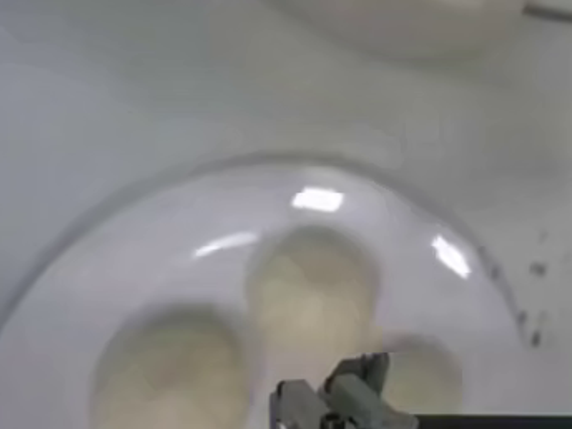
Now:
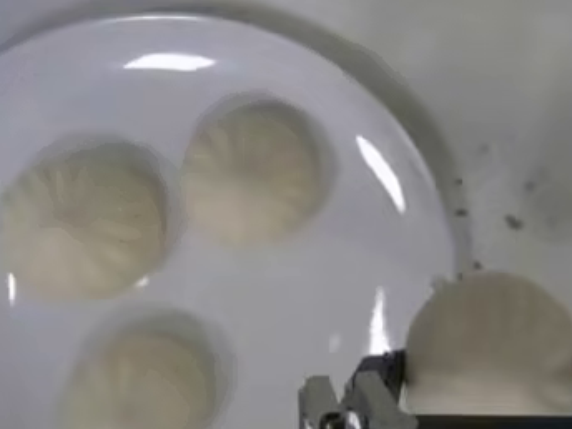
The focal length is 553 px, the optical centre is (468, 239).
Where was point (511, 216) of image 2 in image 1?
[534, 264]
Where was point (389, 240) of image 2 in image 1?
[448, 314]
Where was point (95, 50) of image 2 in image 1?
[145, 222]
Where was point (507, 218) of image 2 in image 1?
[532, 267]
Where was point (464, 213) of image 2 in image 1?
[498, 271]
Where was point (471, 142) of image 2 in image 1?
[481, 209]
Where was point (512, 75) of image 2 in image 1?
[493, 145]
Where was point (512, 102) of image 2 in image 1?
[501, 166]
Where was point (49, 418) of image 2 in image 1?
out of view
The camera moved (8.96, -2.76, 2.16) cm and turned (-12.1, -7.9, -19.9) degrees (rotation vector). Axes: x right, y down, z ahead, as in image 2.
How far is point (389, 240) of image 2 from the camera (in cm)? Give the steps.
Match in image 1: (448, 314)
Lens distortion: small
With the camera's turn undone = (448, 314) rotated by (12.1, 7.9, 19.9) degrees = (519, 201)
Parallax in x = 519 − 389 = 130 px
Pixels from centre = 519 − 468 = 51 px
Depth = (focal length × move right − pixels from centre × move ahead) ÷ parallax = (553 × 8.96 − 51 × 2.16) ÷ 130 = (4954.88 − 110.16) ÷ 130 = 4844.72 ÷ 130 = 37.3 cm
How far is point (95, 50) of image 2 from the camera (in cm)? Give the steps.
Match in image 1: (145, 222)
Lens distortion: small
With the camera's turn undone = (145, 222) rotated by (12.1, 7.9, 19.9) degrees = (270, 14)
Parallax in x = 270 − 95 = 175 px
Pixels from centre = 270 − 468 = -198 px
Depth = (focal length × move right − pixels from centre × move ahead) ÷ parallax = (553 × 8.96 − (-198) × 2.16) ÷ 175 = (4954.88 − (-427.68)) ÷ 175 = 5382.56 ÷ 175 = 30.8 cm
